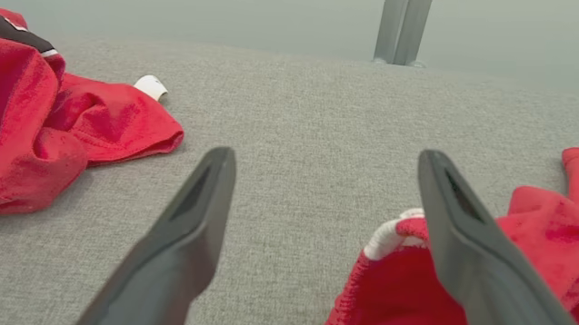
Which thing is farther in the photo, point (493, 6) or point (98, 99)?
point (493, 6)

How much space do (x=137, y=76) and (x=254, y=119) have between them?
11.5 cm

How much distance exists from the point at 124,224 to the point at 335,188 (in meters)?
0.12

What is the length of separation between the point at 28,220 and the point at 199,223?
190 mm

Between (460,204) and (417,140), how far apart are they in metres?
0.23

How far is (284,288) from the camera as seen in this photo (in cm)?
21.2

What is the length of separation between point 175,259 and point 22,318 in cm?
15.7

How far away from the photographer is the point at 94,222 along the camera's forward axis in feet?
0.77

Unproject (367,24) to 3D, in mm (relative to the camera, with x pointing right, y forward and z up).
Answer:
(129, 719, 227)

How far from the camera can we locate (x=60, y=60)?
0.26 meters

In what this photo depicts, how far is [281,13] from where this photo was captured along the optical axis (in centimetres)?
71.2

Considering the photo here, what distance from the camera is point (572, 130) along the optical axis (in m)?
0.35

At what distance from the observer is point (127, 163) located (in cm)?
26.9

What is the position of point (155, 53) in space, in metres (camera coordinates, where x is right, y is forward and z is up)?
(-0.122, 0.409, 0.101)

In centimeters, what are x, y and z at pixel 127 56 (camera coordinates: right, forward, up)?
(-14.3, 39.6, 9.4)

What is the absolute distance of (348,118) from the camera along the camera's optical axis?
32.9 centimetres

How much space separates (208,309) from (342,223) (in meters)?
0.08

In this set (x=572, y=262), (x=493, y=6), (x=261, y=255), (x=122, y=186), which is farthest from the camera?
(x=493, y=6)

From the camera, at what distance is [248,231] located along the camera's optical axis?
0.24 meters

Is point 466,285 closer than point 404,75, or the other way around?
point 466,285

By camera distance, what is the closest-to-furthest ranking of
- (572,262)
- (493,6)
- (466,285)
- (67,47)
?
1. (466,285)
2. (572,262)
3. (67,47)
4. (493,6)

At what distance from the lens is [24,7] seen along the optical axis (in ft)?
2.34

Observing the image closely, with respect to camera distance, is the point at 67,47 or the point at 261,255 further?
the point at 67,47
